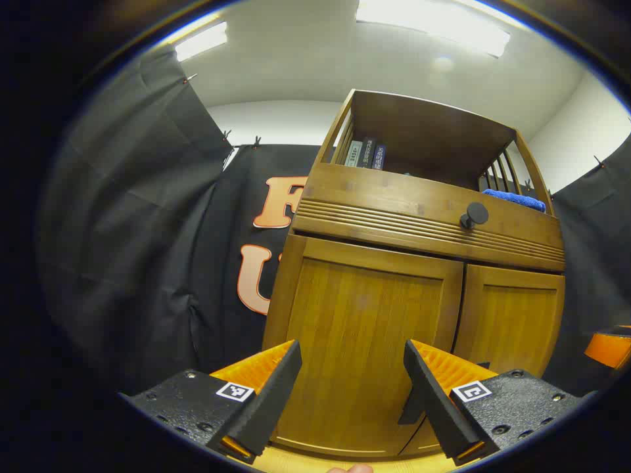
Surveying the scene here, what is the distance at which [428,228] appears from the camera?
0.622 feet

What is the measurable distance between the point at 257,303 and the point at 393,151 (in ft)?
2.635

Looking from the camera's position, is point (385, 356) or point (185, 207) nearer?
point (385, 356)

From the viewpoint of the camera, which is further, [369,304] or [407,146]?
[407,146]

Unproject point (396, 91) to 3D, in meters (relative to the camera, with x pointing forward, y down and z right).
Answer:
(1.291, -1.415, 0.596)

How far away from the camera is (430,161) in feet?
1.849

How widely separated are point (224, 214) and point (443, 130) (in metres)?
0.947

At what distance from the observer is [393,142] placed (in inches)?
21.66

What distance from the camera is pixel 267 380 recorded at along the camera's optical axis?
0.079 meters

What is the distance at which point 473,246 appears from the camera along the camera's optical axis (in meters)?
0.174

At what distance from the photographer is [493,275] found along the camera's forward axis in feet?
0.522

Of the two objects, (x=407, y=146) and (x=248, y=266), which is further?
(x=248, y=266)

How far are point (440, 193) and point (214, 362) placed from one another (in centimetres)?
109.6

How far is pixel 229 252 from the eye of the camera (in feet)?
2.866

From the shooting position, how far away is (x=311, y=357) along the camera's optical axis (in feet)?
0.568

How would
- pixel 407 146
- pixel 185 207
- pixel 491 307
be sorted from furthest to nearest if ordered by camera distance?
pixel 185 207, pixel 407 146, pixel 491 307

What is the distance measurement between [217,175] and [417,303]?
1149 millimetres

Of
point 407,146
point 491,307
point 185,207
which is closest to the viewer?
point 491,307

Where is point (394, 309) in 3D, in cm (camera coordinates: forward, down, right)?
(17.3, 7.7, 7.0)

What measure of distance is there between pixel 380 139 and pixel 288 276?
22.30 inches

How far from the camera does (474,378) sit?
0.187 feet

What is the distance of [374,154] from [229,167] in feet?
2.935

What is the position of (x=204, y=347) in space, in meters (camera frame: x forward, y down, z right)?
(0.752, 0.564, -0.550)
